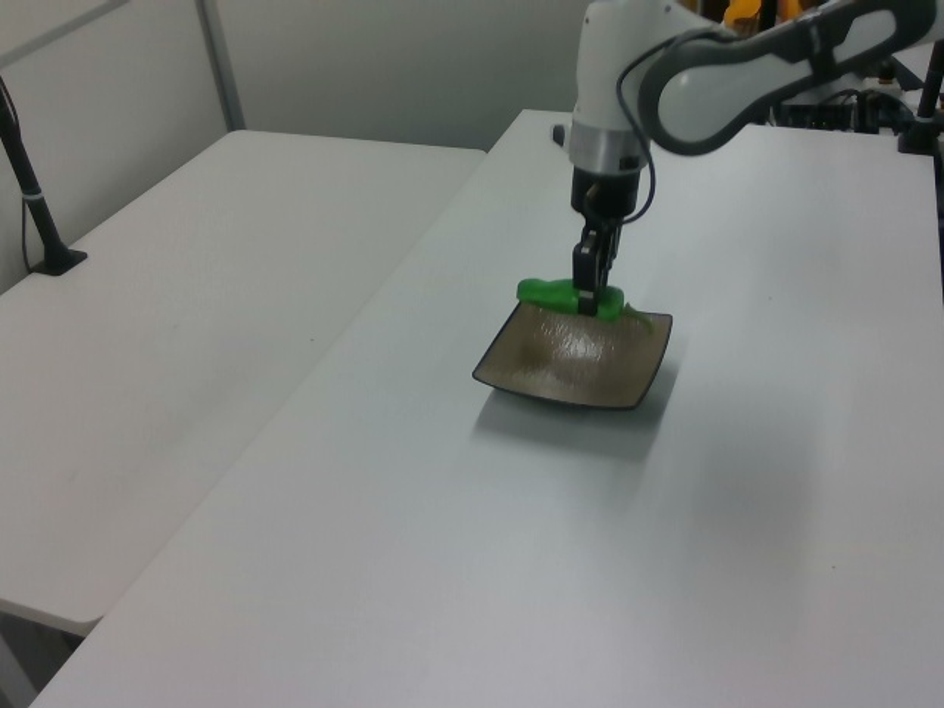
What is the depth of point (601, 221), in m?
1.005
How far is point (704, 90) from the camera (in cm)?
81.7
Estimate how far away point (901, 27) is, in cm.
77.7
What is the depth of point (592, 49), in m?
0.916
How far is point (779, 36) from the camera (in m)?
0.796
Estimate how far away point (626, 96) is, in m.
0.927
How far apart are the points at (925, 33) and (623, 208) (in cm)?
33.4
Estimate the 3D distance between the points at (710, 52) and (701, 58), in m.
0.009
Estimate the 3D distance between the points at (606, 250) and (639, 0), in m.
0.272
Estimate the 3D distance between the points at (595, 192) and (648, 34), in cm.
17.3
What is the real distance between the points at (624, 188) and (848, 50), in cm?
27.0
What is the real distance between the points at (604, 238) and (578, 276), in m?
0.052
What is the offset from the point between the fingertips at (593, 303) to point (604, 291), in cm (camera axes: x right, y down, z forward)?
1.4, -1.5, 1.1
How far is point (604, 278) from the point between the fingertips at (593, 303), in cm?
3.4
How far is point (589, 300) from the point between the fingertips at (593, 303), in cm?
4.1
